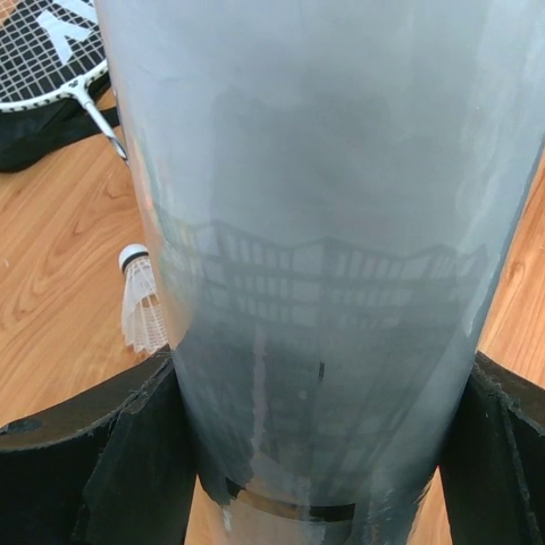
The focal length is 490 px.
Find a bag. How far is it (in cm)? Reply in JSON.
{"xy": [3, 141], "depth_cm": 39.5}
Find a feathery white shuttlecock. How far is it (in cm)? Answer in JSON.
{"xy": [144, 326], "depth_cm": 32.2}
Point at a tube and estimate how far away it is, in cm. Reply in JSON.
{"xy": [338, 119], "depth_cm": 5.5}
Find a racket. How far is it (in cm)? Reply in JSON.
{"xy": [7, 53], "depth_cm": 42.9}
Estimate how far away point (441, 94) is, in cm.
5.5
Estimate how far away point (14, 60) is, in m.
0.426
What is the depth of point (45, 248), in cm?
38.5
